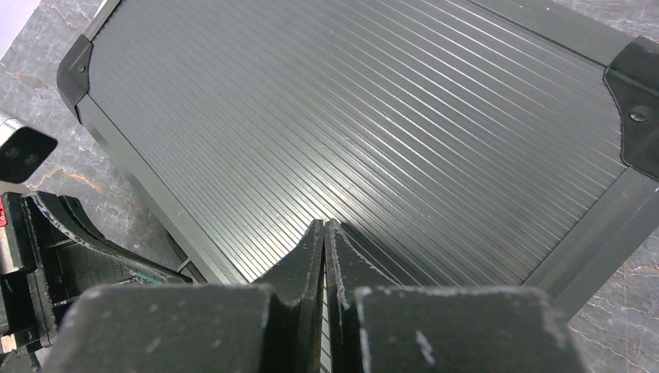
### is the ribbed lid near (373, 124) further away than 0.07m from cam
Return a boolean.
true

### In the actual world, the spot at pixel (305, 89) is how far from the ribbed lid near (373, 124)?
0.041m

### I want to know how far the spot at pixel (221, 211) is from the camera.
0.175m

